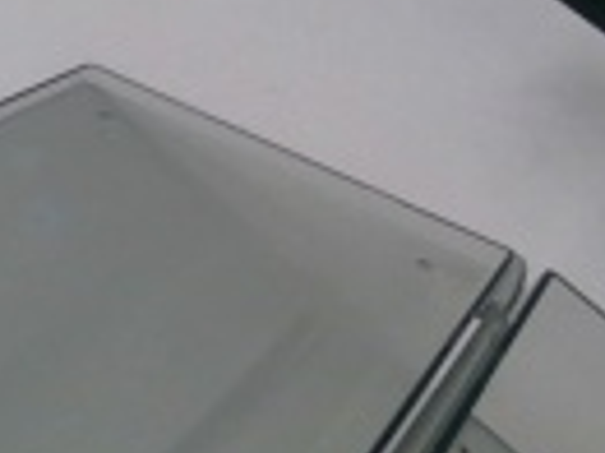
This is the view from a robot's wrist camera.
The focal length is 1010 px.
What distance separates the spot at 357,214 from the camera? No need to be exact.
around 12 in
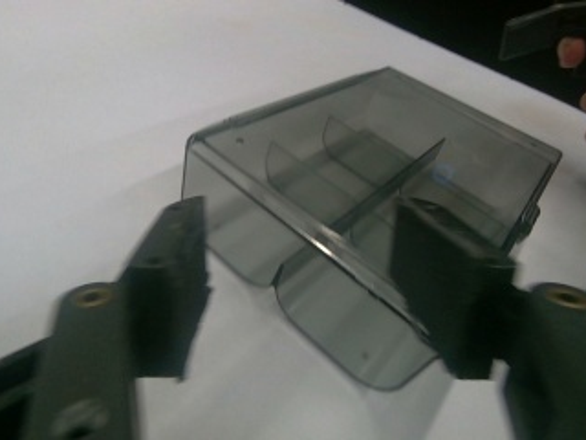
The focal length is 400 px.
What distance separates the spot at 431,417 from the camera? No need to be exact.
around 6 in
